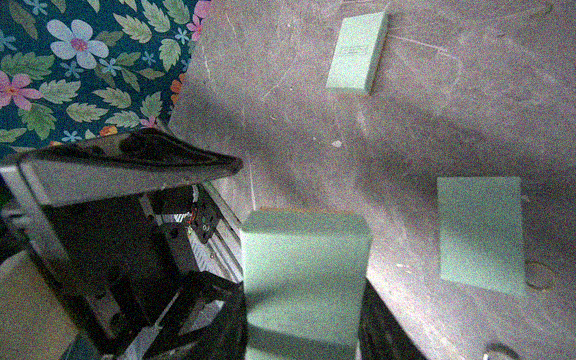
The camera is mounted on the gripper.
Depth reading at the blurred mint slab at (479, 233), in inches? Approximately 6.2 inches
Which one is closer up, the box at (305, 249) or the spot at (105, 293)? The box at (305, 249)
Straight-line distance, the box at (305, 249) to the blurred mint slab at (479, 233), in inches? Approximately 6.3 inches
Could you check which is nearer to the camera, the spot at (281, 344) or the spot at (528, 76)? The spot at (281, 344)
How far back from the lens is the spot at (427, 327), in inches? Approximately 7.5 inches
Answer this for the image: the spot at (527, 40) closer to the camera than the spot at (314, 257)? No
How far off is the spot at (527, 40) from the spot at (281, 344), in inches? Approximately 11.1 inches
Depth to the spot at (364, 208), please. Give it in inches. Approximately 9.2 inches
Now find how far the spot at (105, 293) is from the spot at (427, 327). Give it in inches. Approximately 10.1 inches
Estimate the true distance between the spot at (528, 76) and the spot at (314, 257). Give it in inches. Approximately 9.2 inches
